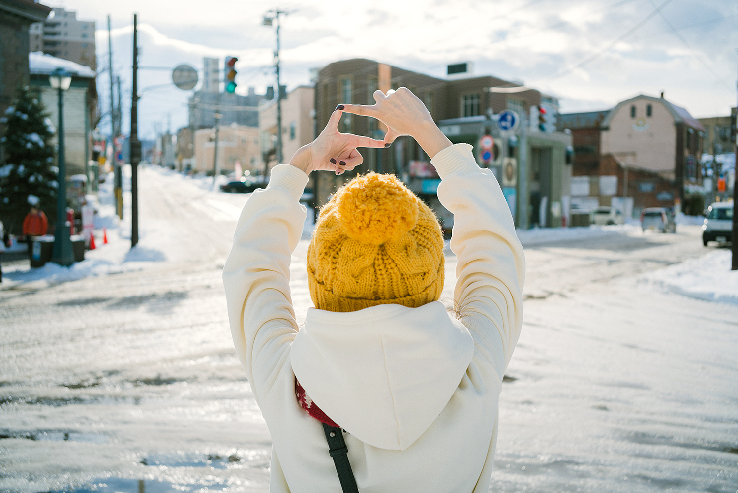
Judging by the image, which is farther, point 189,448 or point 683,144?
point 683,144

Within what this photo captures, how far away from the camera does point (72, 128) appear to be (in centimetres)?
2805

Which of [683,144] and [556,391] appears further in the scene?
[683,144]

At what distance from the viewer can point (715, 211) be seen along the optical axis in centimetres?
2150

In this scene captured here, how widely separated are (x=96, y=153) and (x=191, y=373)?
144ft

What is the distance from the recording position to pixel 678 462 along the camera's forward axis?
3.70 meters

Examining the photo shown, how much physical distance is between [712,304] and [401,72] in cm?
2878

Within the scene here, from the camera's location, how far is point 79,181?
2250 cm

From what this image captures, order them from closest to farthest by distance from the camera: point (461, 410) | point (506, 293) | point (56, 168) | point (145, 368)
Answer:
point (461, 410)
point (506, 293)
point (145, 368)
point (56, 168)

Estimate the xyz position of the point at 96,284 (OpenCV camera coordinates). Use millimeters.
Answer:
(-6282, 874, 11734)

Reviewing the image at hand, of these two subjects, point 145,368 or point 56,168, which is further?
point 56,168

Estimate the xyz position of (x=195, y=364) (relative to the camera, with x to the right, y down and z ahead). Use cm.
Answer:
(-205, 138, 598)

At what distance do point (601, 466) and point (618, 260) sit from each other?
14.6 m

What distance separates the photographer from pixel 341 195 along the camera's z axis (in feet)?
3.86

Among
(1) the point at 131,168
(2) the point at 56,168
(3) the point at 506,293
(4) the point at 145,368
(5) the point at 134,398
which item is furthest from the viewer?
(2) the point at 56,168

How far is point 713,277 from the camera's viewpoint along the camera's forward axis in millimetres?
11938

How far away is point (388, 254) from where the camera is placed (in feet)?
3.77

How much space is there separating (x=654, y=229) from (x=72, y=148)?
118 ft

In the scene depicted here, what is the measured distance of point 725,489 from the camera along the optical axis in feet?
11.0

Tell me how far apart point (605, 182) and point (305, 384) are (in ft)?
194

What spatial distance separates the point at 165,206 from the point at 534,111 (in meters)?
24.1

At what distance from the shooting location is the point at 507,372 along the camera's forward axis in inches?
223

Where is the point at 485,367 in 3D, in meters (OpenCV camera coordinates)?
(0.30, 0.31, 1.30)
